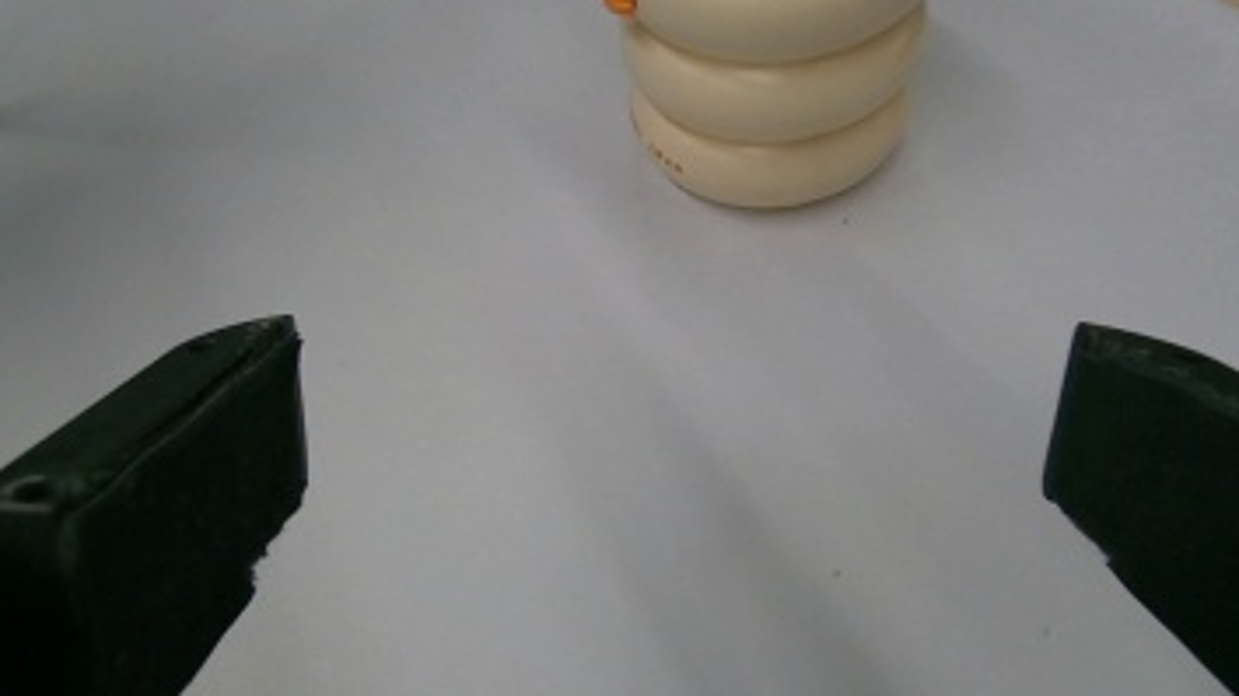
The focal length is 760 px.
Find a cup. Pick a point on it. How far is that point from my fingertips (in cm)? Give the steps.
Where the fingertips would meet: at (657, 342), depth ≈ 11.2 cm
Cup: at (775, 22), depth ≈ 21.0 cm
Ahead = object depth - fingertip depth = 21.0 - 11.2 = 9.8 cm
Right of the fingertips ≈ 4.1 cm
Down from the fingertips ≈ -8.1 cm
Straight-line distance = √(ahead² + right² + down²) = √(9.8² + 4.1² + (-8.1)²) = 13.4 cm
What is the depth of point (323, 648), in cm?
21.4
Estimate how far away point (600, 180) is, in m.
0.30
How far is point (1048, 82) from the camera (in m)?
0.30
